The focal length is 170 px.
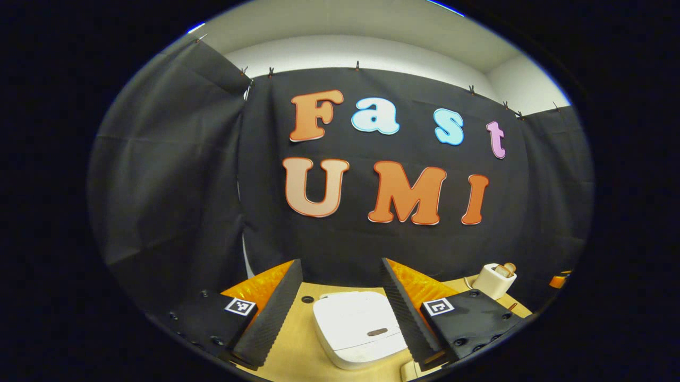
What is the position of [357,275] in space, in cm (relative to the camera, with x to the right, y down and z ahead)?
(10.2, 49.8, 80.2)

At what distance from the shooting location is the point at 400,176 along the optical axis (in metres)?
0.739

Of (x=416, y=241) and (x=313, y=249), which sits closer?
(x=416, y=241)

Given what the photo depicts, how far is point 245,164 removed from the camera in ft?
2.710

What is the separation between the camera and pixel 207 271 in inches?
21.22

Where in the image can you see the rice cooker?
[359,328]

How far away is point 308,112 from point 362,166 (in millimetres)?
425

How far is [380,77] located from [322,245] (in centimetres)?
109.0

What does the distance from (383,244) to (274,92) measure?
112.1 centimetres

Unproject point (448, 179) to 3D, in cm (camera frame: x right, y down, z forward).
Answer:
(54.2, -7.9, 71.6)

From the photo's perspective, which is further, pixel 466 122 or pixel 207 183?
pixel 466 122

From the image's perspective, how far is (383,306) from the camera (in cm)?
39.4

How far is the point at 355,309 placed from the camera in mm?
396

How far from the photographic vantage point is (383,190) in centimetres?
75.3

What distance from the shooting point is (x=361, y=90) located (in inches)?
29.18

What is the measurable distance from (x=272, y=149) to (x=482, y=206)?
121.0cm

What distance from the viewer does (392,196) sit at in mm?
751
